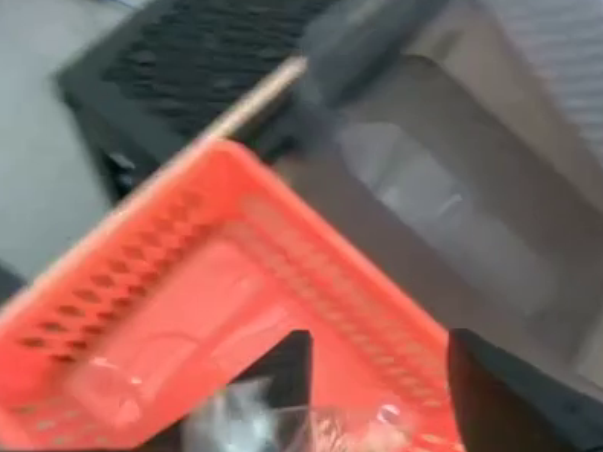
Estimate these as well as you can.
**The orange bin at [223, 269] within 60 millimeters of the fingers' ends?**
no

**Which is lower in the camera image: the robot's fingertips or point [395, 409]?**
point [395, 409]

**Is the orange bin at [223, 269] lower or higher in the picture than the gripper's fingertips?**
higher

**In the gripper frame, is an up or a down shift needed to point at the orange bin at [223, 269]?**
down

